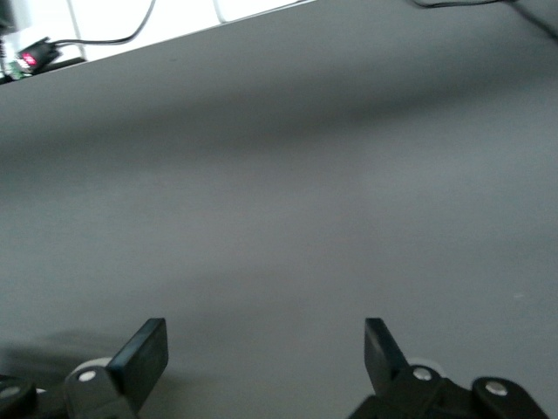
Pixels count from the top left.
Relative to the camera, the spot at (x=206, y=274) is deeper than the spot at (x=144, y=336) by 423 mm.
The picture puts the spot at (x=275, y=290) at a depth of 548 mm.
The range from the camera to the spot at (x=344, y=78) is 512 mm.
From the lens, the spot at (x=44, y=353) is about 593 mm away.
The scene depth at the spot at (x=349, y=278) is 537 mm.
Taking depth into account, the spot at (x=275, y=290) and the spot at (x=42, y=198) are 426 mm apart.
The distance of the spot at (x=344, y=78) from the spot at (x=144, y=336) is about 479 mm.
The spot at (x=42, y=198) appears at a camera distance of 568 mm.
